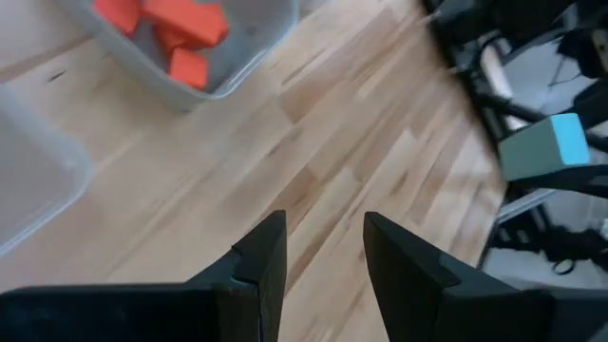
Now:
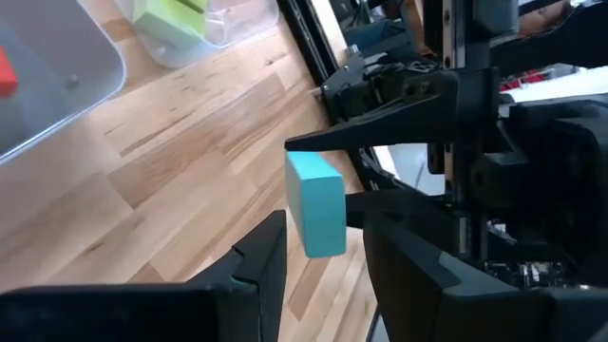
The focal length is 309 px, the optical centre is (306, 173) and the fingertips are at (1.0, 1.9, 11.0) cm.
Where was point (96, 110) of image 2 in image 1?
[275, 49]
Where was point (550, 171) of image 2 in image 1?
out of view
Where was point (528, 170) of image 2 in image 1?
out of view
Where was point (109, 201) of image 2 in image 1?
[278, 118]
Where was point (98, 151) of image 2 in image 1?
[268, 82]
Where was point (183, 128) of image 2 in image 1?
[321, 61]
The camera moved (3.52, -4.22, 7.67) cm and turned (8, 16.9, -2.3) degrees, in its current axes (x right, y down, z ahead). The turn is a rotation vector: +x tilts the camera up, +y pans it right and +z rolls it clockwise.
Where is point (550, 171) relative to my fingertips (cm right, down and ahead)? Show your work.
Same point in image 1: out of view, so can't triangulate
Estimated depth ≈ 13.4 cm
Right of the camera ≈ 10.8 cm
Down from the camera ≈ -0.1 cm
From the fingertips = (right, down, depth) - fingertips = (10.8, -0.1, 13.4) - (1.0, 1.9, 11.0) = (9.8, -2.0, 2.4) cm
Would closing now pinch that exact spot? no
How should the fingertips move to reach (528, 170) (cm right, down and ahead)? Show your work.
Same point in image 1: out of view, so can't triangulate
Estimated depth ≈ 13.5 cm
Right of the camera ≈ 9.9 cm
Down from the camera ≈ -0.1 cm
From the fingertips = (right, down, depth) - fingertips = (9.9, -0.1, 13.5) - (1.0, 1.9, 11.0) = (8.9, -2.0, 2.5) cm
Would closing now pinch that exact spot? no
